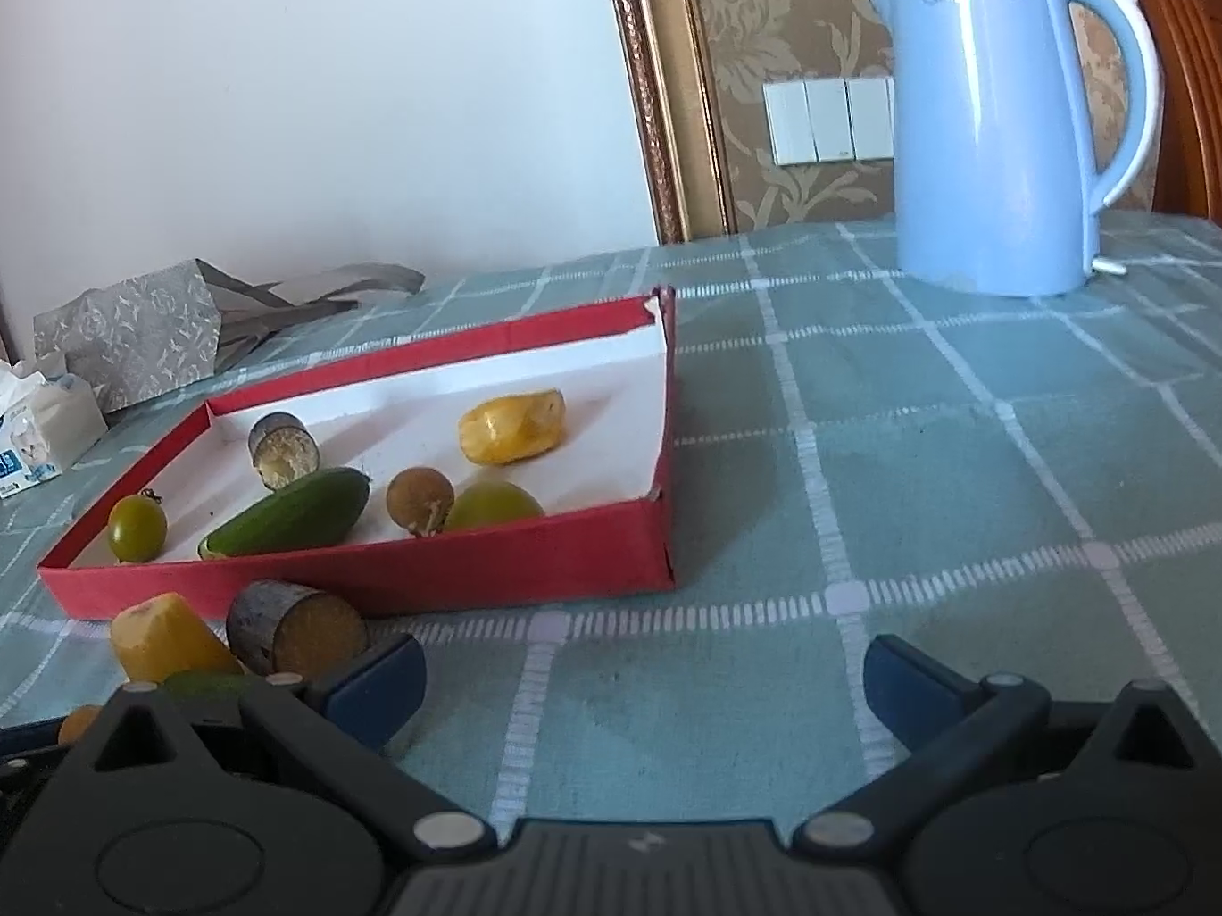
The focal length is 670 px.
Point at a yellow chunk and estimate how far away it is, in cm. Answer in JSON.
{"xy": [508, 429], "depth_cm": 27.4}
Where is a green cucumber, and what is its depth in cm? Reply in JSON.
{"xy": [309, 513], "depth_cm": 23.9}
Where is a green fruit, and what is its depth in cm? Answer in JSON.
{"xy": [136, 521], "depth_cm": 26.4}
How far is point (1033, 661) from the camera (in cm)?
15.3
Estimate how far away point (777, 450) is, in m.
0.267
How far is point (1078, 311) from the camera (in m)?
0.339
